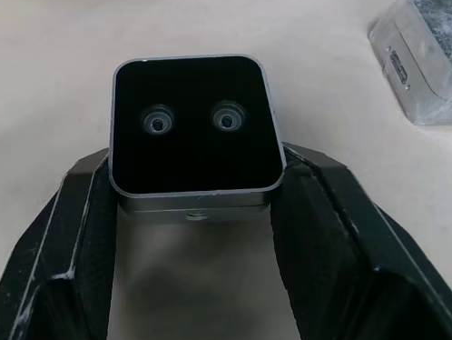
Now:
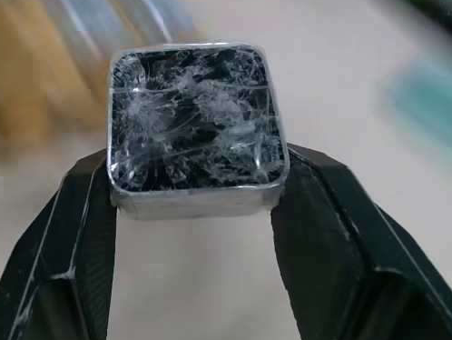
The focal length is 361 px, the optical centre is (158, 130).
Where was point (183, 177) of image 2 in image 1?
moved
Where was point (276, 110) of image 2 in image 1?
moved
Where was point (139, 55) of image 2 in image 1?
moved
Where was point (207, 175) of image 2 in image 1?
moved
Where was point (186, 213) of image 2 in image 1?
moved
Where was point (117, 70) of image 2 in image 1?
moved
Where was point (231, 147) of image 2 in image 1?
moved
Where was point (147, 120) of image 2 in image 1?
moved
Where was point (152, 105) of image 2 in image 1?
moved
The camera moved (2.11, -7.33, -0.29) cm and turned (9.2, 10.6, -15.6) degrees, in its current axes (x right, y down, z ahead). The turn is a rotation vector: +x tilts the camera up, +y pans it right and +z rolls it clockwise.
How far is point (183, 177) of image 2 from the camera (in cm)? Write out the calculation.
Match in image 1: it moved, so can't triangulate
Estimated depth ≈ 7.7 cm
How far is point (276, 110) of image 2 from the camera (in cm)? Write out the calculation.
Match in image 1: it moved, so can't triangulate
Estimated depth ≈ 8.3 cm
